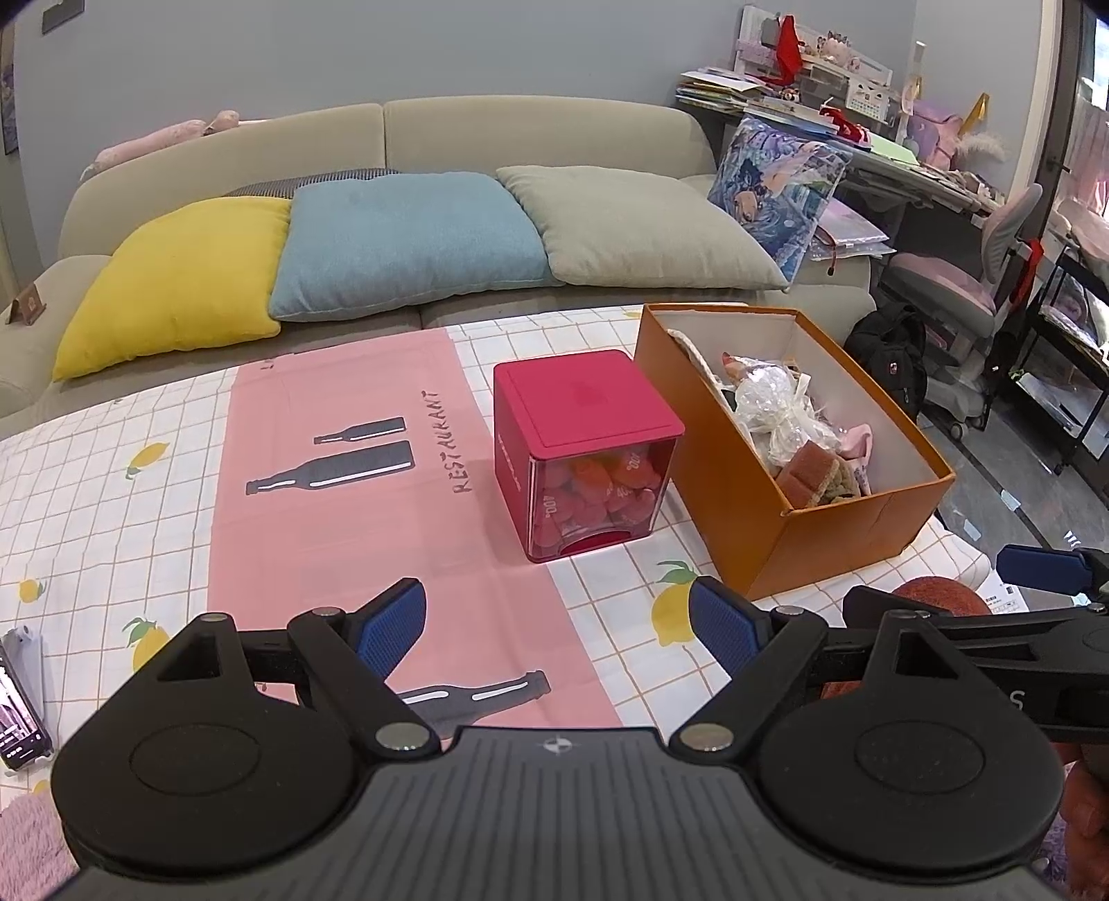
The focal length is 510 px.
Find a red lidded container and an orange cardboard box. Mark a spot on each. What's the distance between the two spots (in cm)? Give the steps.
Red lidded container: pixel (586, 450), depth ≈ 33.7 cm
Orange cardboard box: pixel (825, 536), depth ≈ 34.5 cm
Difference in the image plane ≈ 19.2 cm
Depth difference = 34.5 − 33.7 = 0.8 cm
Total distance = √(difference in the image plane² + depth difference²) = √(19.2² + 0.8²) = 19.2 cm
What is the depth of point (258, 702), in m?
0.062
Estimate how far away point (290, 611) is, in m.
0.349
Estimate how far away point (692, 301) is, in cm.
80.6
